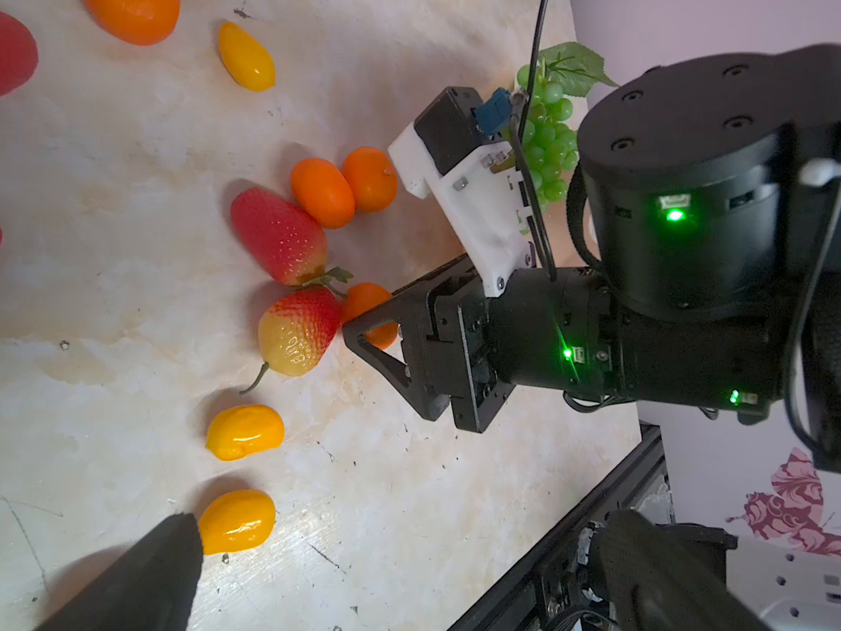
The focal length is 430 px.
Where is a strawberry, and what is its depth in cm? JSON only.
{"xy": [300, 321], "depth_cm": 23.1}
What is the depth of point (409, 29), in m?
0.380
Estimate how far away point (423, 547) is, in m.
0.313
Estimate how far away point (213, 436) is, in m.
0.210
